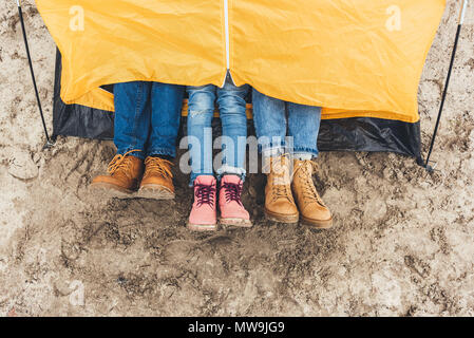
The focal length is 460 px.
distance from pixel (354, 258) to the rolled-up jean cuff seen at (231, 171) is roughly 0.57 m
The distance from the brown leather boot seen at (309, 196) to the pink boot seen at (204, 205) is 0.38 m.
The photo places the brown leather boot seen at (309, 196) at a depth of 1.66 m.
